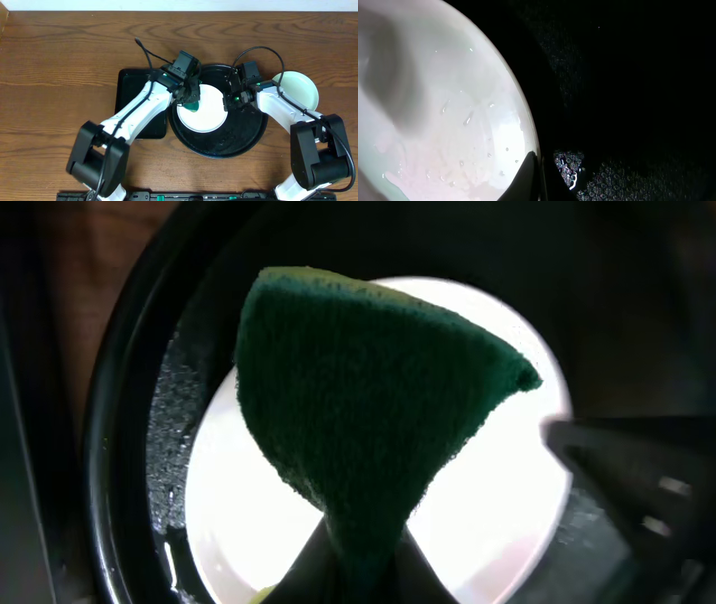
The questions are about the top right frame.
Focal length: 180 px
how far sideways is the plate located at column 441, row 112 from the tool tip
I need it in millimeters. 61 mm left
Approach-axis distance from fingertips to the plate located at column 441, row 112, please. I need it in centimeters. approximately 3.3 cm
